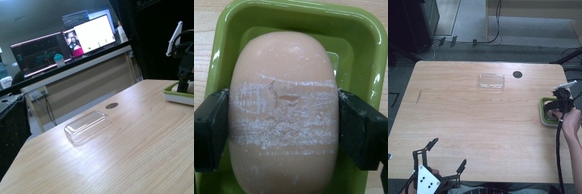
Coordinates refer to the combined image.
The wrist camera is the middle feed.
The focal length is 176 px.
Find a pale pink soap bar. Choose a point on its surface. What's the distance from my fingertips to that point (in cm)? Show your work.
Where the fingertips would meet: at (284, 110), depth ≈ 11.2 cm
Pale pink soap bar: at (283, 109), depth ≈ 7.6 cm
Forward = object depth - fingertip depth = 7.6 - 11.2 = -3.6 cm
Right of the fingertips ≈ -0.3 cm
Down from the fingertips ≈ -0.3 cm
Total distance = √(forward² + right² + down²) = √((-3.6)² + (-0.3)² + (-0.3)²) = 3.6 cm
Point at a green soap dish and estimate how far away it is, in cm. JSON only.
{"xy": [301, 20], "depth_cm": 8.7}
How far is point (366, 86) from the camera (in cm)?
9.0
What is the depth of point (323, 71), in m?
0.077
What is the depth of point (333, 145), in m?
0.082
